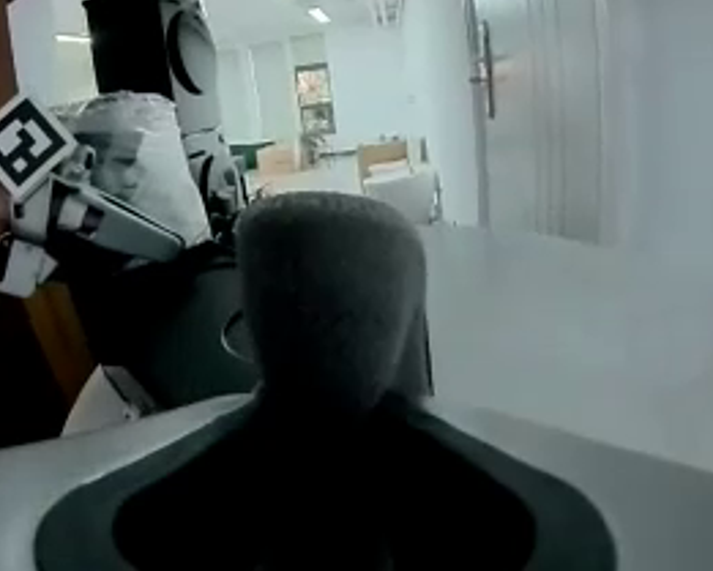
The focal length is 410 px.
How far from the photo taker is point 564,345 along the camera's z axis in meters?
0.315

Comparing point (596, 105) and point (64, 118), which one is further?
point (64, 118)

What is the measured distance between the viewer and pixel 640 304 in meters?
0.335

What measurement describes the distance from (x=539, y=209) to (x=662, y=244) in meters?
0.557

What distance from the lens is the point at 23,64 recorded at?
208.2 centimetres

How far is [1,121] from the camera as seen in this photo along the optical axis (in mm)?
233

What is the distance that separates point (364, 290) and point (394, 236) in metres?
0.014

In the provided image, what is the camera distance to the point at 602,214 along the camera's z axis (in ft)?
2.203

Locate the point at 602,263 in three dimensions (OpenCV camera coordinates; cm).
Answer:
(26.4, -1.4, 41.5)

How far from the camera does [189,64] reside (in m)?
1.941

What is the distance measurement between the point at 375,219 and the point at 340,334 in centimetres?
2.7

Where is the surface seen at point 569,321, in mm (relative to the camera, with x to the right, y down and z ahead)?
(181, 35, 340)

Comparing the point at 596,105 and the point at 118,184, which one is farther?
the point at 118,184

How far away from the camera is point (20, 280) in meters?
0.280

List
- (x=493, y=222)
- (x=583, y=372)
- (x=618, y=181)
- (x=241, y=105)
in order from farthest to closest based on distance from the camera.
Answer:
(x=241, y=105) → (x=493, y=222) → (x=618, y=181) → (x=583, y=372)

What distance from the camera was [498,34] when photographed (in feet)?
3.619

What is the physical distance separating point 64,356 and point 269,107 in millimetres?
4407

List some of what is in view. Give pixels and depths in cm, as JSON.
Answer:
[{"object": "cloth", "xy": [148, 162], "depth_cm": 124.5}]
